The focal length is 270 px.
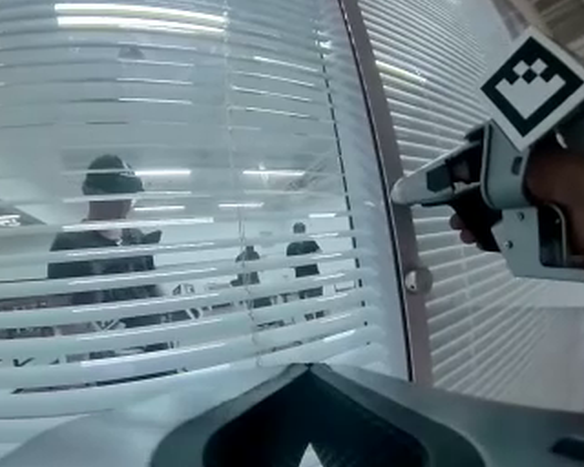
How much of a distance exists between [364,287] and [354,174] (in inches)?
4.87

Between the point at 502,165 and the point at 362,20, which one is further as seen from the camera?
the point at 362,20

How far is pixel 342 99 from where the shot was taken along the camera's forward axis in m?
0.308

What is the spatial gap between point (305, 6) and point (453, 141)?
295mm

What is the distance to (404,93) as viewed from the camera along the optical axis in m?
0.347

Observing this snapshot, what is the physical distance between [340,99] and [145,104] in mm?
214

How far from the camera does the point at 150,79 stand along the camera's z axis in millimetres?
223

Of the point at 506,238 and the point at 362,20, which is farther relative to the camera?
the point at 362,20

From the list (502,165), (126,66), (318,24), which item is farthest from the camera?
(318,24)

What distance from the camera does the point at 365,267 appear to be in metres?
0.282

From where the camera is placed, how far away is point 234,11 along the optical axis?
26.8 centimetres

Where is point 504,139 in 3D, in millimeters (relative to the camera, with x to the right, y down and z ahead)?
(131, -59, 139)

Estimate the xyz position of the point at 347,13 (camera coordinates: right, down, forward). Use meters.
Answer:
(0.075, -0.312, 0.325)

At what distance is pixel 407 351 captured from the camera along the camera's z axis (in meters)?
0.268

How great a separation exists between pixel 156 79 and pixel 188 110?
0.045 meters

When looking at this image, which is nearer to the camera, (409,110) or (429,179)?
(429,179)

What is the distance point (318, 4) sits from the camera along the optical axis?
1.049 feet

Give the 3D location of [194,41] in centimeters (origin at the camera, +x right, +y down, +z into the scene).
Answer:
(-10.2, -19.9, 24.5)

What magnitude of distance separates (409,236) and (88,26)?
401mm

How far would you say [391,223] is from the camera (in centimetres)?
28.8

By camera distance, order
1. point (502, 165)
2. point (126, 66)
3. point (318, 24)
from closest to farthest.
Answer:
point (502, 165), point (126, 66), point (318, 24)

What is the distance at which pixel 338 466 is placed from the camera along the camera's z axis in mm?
84

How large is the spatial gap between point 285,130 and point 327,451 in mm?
266
